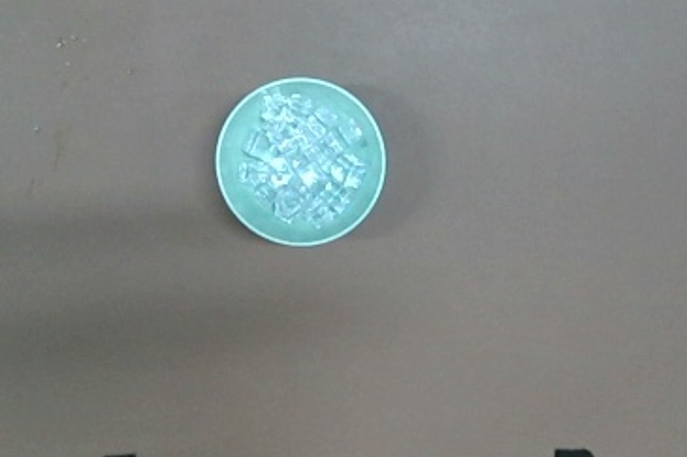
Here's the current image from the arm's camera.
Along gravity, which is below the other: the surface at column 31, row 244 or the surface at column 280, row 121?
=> surface at column 31, row 244
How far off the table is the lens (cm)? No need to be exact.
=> 64
